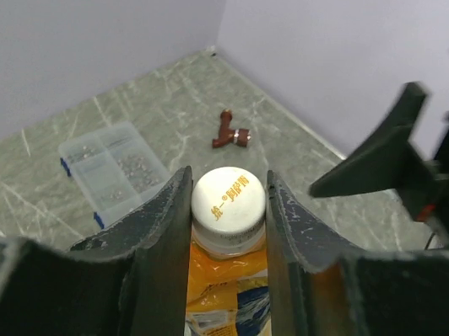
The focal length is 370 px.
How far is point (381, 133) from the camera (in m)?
0.292
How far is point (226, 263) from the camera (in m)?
0.138
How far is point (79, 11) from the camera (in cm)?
60.4
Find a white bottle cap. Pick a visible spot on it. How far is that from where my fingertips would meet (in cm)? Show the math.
Where the fingertips would meet: at (233, 178), depth ~ 14.9 cm
White bottle cap: at (228, 192), depth ~ 12.7 cm
Ahead = object depth - fingertip depth = 12.7 - 14.9 = -2.2 cm
Right of the fingertips ~ -0.1 cm
Down from the fingertips ~ 0.2 cm
Straight-line distance = sqrt(ahead**2 + right**2 + down**2) = sqrt((-2.2)**2 + (-0.1)**2 + 0.2**2) = 2.2 cm
